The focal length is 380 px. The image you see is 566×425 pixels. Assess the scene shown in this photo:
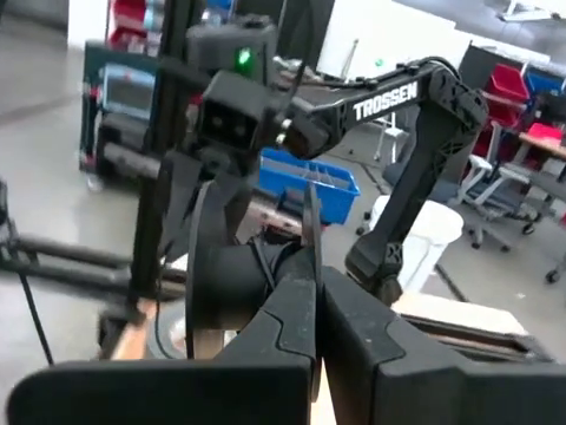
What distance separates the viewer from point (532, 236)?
13.182 feet

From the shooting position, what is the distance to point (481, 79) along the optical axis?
4.104 m

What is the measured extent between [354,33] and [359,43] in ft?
0.396

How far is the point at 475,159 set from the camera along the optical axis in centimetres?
275.7

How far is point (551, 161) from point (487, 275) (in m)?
1.557

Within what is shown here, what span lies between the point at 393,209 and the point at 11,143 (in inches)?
118.49

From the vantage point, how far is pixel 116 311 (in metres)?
0.542

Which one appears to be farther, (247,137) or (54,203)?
(54,203)

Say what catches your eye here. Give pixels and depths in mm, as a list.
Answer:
- disc [222, 283]: 116 mm

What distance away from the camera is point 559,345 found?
90.51 inches

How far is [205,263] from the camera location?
11.6 centimetres

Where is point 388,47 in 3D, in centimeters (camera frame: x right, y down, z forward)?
(125.6, -196.1, 454.6)

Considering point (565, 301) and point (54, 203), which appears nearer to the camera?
point (54, 203)

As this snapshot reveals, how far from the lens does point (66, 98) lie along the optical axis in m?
3.924

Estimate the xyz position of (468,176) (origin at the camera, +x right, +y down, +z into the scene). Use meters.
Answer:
(1.497, -0.290, 3.076)

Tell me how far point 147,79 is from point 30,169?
41.85 inches

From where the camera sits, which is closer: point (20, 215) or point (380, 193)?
point (20, 215)

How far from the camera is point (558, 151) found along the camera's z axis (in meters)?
3.364
